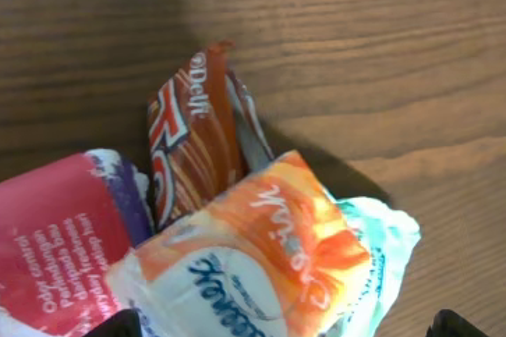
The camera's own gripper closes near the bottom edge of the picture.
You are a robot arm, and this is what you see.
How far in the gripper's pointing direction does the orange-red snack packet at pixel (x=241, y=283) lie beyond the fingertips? 0.017 m
